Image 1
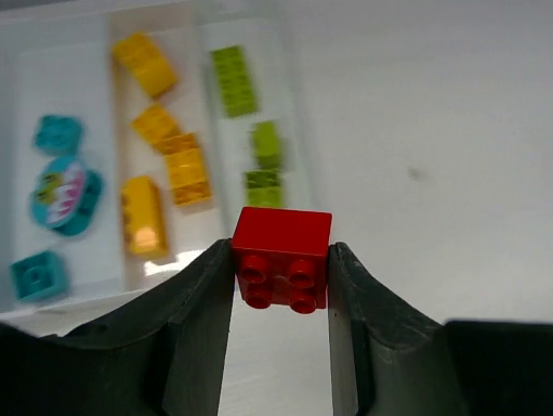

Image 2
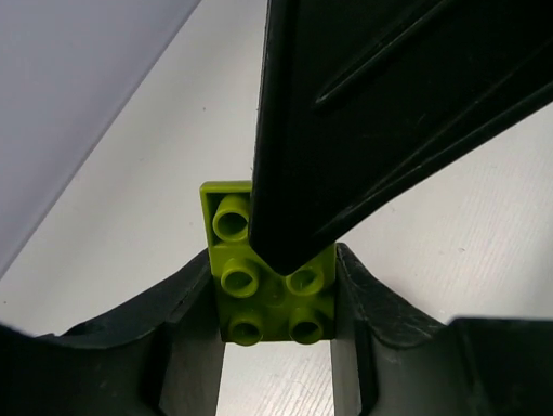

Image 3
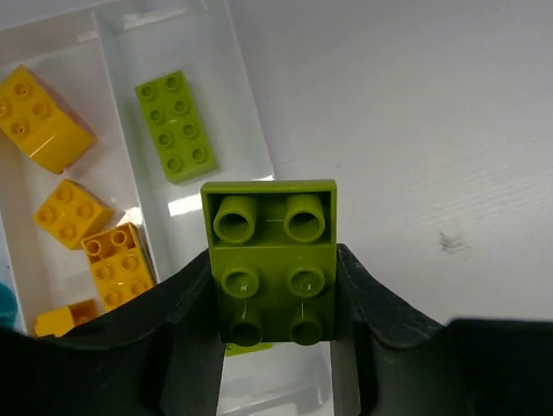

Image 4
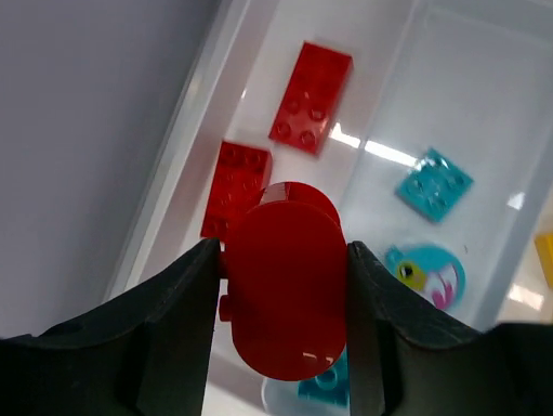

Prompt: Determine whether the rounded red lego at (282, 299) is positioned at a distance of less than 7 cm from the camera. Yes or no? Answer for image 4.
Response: No.

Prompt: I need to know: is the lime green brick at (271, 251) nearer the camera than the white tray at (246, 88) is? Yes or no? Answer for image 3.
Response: Yes.

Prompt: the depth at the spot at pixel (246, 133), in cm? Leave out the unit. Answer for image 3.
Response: 27.6

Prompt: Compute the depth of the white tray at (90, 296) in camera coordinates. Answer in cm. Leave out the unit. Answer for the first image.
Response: 35.2

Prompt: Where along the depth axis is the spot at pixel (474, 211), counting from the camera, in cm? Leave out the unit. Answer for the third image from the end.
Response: 34.4

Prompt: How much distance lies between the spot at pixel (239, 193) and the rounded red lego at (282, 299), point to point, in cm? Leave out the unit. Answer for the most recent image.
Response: 13.6

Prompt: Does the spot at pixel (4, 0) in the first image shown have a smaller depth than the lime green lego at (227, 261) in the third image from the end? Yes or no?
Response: No.

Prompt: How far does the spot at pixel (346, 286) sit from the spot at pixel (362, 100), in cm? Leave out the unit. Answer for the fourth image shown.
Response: 16.4

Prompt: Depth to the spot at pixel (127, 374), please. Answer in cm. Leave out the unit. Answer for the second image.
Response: 6.0

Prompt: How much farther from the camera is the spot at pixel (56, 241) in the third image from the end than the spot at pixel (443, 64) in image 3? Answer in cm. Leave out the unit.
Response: 24.6

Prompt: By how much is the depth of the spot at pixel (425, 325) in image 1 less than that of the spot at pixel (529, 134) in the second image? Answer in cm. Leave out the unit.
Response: 27.6

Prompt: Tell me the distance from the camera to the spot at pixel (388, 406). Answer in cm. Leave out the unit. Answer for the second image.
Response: 5.7

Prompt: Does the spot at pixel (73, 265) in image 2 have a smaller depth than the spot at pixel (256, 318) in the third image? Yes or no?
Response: No.

